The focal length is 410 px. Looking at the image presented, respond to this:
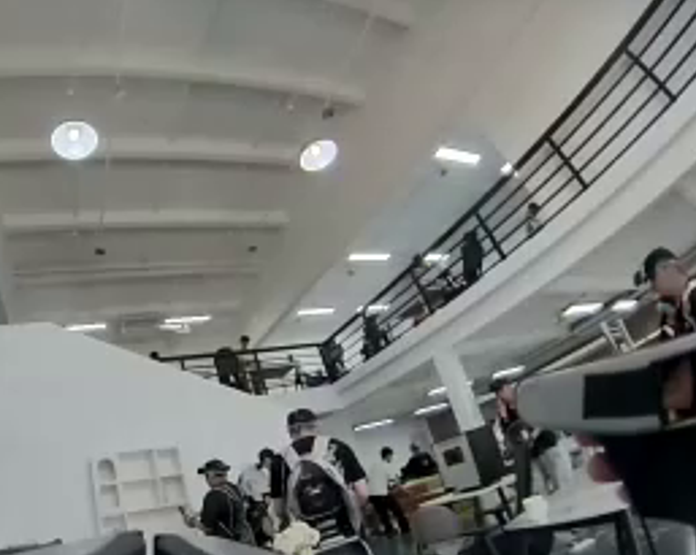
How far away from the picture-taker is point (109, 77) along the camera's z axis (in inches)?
189.57

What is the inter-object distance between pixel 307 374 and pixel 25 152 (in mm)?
6786

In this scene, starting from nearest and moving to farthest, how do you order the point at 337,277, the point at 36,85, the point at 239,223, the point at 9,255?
1. the point at 36,85
2. the point at 9,255
3. the point at 239,223
4. the point at 337,277

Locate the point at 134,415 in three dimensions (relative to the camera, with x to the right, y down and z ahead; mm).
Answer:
(-2376, 1629, 4138)

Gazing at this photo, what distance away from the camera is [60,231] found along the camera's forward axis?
6.275m

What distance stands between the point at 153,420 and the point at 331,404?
4.163 m

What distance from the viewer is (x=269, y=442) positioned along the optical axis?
5.182 meters

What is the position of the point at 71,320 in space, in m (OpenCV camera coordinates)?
(-6.477, 0.957, 8.257)

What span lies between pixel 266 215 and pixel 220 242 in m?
1.164

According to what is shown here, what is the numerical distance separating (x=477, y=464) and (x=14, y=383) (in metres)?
4.917

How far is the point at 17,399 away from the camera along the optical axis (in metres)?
3.416

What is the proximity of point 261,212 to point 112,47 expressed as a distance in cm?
478.6

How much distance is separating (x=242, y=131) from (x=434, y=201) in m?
4.561

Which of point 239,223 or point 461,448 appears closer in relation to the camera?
point 461,448

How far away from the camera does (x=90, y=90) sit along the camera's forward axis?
4.806 metres

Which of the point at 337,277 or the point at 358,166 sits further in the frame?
the point at 337,277

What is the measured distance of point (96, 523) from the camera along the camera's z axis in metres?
3.237

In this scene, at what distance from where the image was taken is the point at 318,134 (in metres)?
7.795

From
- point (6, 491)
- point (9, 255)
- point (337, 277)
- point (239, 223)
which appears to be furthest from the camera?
point (337, 277)

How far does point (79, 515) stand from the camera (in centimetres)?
317.6

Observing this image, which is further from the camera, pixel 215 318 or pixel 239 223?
pixel 215 318

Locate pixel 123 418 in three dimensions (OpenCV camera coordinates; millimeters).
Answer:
(-2476, 1648, 4046)

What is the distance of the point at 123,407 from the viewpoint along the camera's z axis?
411.3 centimetres
